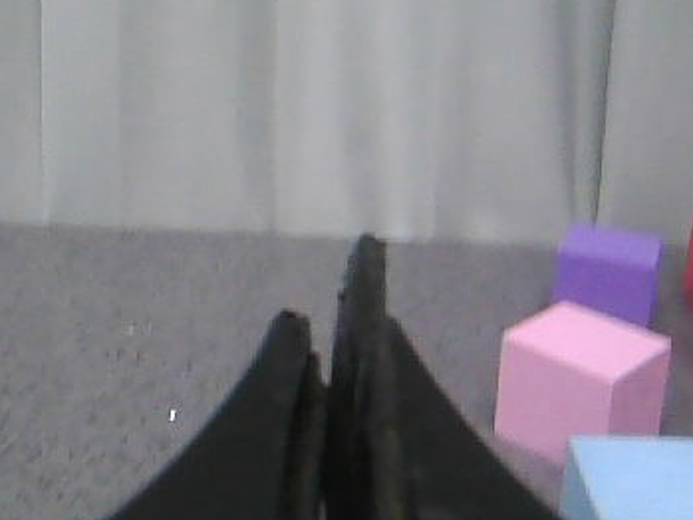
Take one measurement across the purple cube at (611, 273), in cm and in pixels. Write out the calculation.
Physical size ≈ 6.0 cm
Edges: (556, 265), (656, 281)
Size in the image = √((656 − 556)² + (281 − 265)²) = 101 px
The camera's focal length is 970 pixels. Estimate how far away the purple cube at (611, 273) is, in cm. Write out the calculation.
Distance from the camera = focal length × physical size ÷ size in the image = 970 × 6.0 ÷ 101 = 57.6 cm
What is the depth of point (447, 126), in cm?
77.1
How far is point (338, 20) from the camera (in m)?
0.754
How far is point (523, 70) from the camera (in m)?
0.759
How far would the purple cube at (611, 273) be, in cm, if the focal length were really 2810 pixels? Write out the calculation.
Distance from the camera = focal length × physical size ÷ size in the image = 2810 × 6.0 ÷ 101 = 166.9 cm
